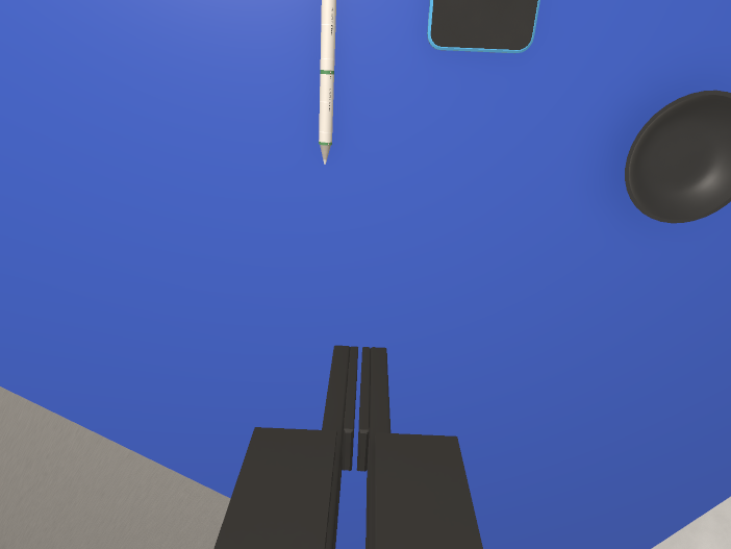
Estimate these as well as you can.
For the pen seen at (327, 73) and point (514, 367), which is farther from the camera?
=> point (514, 367)
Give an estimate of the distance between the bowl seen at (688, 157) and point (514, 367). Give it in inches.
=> 9.1 in
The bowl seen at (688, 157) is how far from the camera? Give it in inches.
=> 14.1 in
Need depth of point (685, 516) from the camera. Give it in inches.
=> 20.8 in
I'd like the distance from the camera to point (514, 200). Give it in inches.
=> 15.1 in
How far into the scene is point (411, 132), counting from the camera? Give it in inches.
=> 14.3 in
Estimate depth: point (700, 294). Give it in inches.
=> 16.2 in
